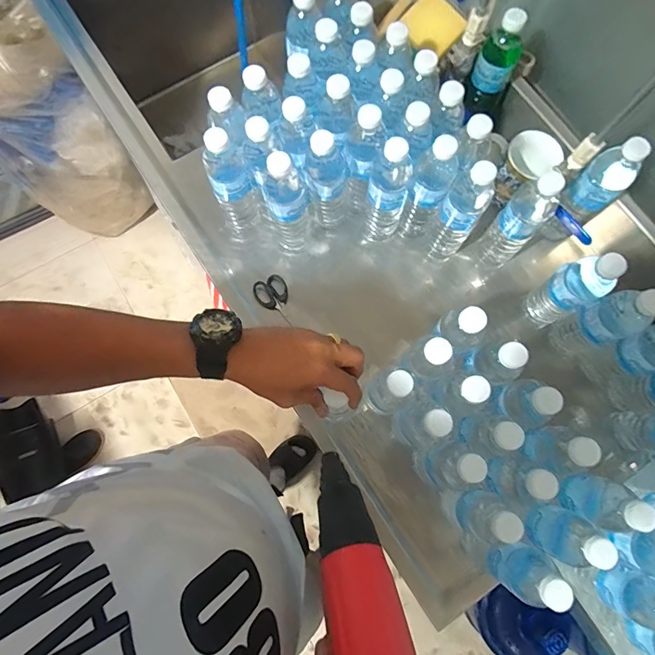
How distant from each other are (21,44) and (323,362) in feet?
3.645

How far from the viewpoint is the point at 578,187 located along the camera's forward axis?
1.984 feet

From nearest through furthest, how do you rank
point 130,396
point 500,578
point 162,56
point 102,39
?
point 500,578
point 102,39
point 162,56
point 130,396

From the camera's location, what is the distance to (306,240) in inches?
28.01

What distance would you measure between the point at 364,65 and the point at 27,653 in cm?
71.1

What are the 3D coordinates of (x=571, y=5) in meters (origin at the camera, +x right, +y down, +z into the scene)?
(0.399, -0.524, 0.673)

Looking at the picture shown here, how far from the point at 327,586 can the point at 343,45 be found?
707 mm

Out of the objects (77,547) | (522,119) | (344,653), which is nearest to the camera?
(77,547)

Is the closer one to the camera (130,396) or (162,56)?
(162,56)

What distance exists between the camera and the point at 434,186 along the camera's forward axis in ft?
1.958

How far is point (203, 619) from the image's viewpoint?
0.956ft

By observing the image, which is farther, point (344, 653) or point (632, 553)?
point (632, 553)

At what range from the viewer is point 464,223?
593mm

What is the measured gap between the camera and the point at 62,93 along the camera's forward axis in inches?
40.73

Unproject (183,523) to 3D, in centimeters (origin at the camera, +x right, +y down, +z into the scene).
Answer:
(-12.8, 17.4, 35.1)

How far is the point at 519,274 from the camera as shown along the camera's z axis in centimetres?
70.9

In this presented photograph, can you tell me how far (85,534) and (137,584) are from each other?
0.050m

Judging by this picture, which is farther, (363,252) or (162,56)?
(162,56)

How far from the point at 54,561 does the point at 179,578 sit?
11.0 centimetres

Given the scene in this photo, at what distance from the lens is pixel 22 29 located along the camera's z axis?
965mm

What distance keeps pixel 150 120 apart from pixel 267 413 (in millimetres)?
1034

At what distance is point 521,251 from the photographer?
0.708m

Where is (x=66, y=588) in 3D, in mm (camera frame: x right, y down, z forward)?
(-138, 138, 209)
